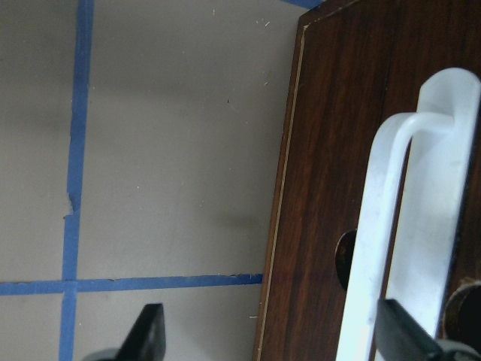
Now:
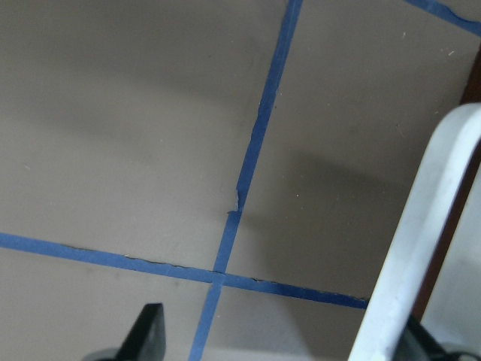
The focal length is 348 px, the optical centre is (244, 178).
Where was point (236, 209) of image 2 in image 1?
[72, 212]
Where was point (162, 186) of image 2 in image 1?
out of view
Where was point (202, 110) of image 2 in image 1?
[6, 116]
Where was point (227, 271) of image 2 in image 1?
[78, 277]
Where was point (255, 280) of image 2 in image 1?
[111, 280]
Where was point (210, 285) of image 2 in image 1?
[62, 295]
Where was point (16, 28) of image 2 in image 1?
out of view
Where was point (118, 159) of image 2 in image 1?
out of view
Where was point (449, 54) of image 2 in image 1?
[266, 25]
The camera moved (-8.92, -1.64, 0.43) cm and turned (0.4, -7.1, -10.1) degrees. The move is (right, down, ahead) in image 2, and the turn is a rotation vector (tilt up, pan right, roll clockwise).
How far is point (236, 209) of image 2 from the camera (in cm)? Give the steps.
Match in image 1: (72, 212)
Lens distortion: small
With the camera's turn undone = (72, 212) rotated by (-0.4, 7.1, 10.1) degrees = (119, 187)
Disparity in x = 119 - 236 = -117 px
Pixels from centre = 119 - 244 = -125 px
Depth = (focal length · move right - pixels from centre · move ahead) / disparity = (348 · (-8.92) - (-125) · 0.43) / (-117) = (-3104.16 - (-53.75)) / (-117) = -3050.41 / (-117) = 26.1 cm
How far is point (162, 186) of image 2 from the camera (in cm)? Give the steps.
Match in image 1: out of view, so can't triangulate
Estimated depth ≈ 24.5 cm
